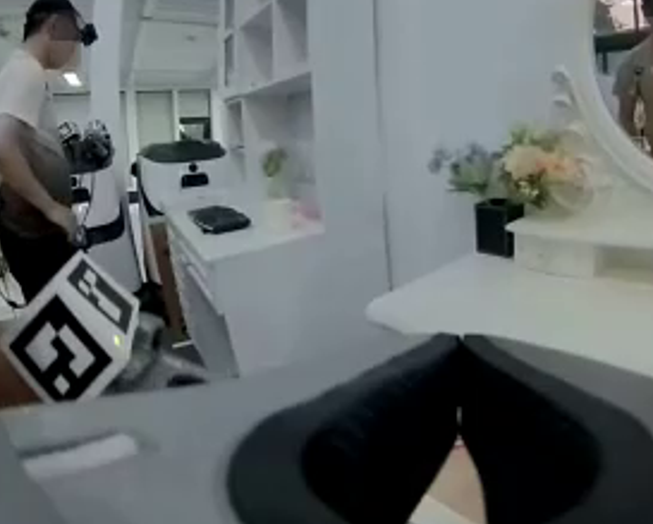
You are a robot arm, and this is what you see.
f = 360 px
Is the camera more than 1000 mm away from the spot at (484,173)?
Nope.

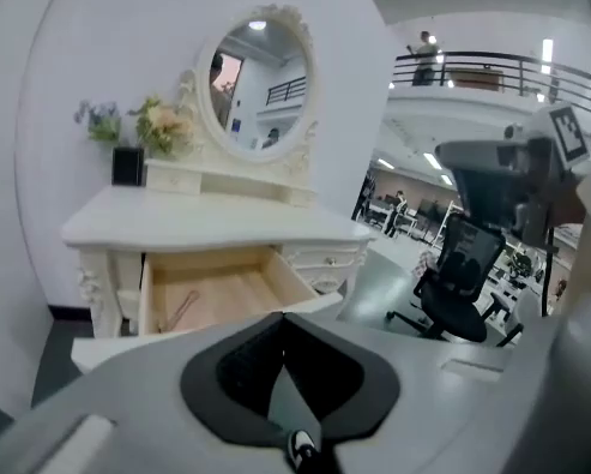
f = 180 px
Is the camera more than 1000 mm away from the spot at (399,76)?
Yep.

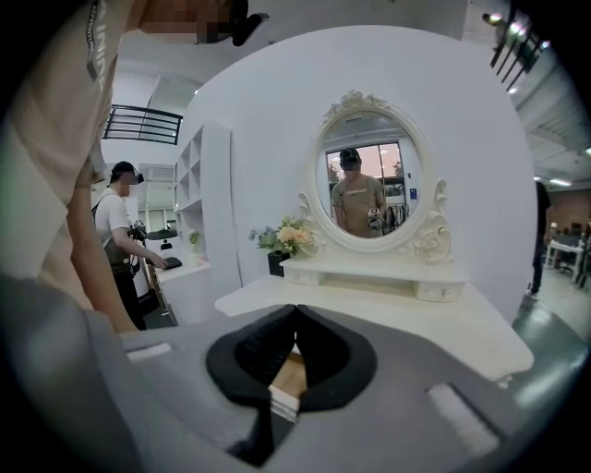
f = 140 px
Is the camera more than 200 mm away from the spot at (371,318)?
Yep.

